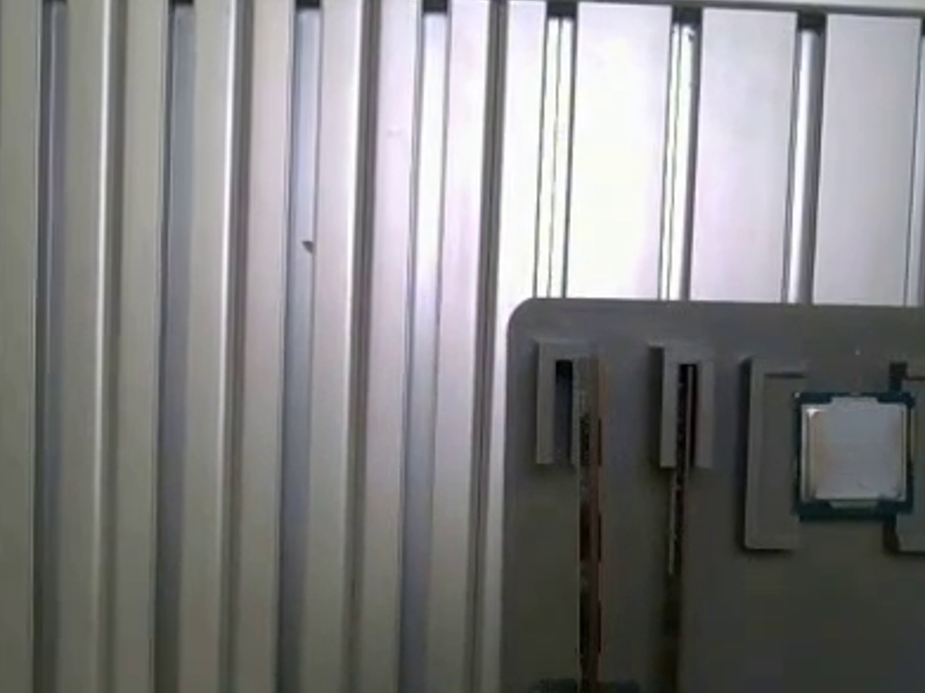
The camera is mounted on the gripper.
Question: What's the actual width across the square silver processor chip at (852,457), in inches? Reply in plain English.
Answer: The span of the square silver processor chip at (852,457) from edge to edge is 1.3in.

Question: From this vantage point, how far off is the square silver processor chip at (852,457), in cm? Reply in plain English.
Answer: The square silver processor chip at (852,457) is at a depth of 27.8cm.

